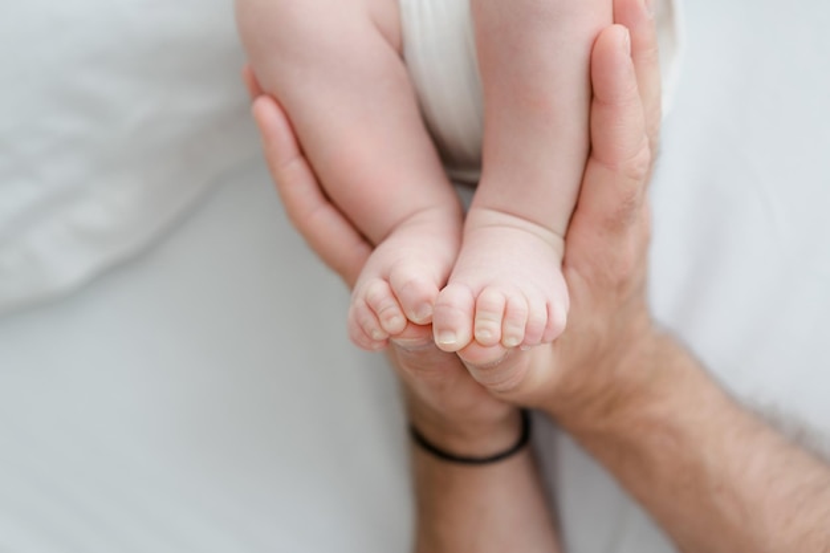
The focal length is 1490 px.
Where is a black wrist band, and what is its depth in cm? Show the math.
Pixel: (475, 460)
Edges: (422, 448), (529, 440)
Size in pixels = sqrt((529 - 422)^2 + (448 - 440)^2) = 107 px
True size: about 6.0 cm
Depth = focal length * true size / size in pixels = 1490 * 6.0 / 107 = 83.6 cm
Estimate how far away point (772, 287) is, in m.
0.78
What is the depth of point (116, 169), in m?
0.83
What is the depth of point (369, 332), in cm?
65.7
